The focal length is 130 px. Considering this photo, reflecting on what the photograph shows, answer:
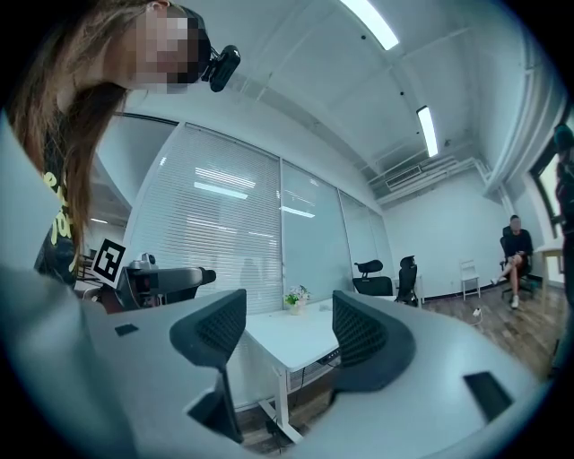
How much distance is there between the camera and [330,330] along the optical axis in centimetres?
55.1

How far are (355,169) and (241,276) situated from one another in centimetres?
339.2

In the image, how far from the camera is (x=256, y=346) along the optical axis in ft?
1.669

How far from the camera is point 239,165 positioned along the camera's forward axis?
3.809ft

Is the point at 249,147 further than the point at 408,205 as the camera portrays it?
No

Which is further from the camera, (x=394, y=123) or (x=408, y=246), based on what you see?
(x=408, y=246)

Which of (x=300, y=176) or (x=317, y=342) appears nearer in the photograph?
(x=317, y=342)

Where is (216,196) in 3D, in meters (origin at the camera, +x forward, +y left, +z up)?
(0.950, 0.543, 0.225)

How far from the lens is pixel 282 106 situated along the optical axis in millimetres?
1792

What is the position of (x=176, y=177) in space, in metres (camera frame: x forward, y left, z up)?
(0.791, 0.816, 0.360)

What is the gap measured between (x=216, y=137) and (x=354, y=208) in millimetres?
2317

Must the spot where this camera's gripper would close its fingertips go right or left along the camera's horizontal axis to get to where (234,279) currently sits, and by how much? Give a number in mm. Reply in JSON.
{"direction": "left", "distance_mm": 355}

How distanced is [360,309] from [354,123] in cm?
285.2

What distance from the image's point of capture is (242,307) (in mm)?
95

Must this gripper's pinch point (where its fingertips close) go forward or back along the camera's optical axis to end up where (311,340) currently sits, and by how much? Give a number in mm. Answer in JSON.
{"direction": "forward", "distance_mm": 363}

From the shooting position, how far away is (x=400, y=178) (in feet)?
8.553

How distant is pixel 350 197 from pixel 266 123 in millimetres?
1829

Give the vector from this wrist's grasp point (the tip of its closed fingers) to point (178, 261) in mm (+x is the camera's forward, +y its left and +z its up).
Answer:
(566, 657, -160)

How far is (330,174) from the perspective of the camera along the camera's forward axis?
2.095 metres

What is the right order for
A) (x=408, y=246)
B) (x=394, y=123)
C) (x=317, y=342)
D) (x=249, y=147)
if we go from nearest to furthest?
(x=317, y=342) < (x=249, y=147) < (x=394, y=123) < (x=408, y=246)

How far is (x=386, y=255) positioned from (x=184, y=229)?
3.534 m

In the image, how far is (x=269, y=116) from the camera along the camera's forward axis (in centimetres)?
165.8

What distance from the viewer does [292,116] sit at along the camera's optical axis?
1.956 m

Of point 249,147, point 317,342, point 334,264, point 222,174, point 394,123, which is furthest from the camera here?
point 394,123

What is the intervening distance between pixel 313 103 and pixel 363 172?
224.4 centimetres

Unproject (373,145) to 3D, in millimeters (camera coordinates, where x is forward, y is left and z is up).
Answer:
(2279, -1777, 1671)

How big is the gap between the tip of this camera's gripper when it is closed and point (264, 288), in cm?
95.3
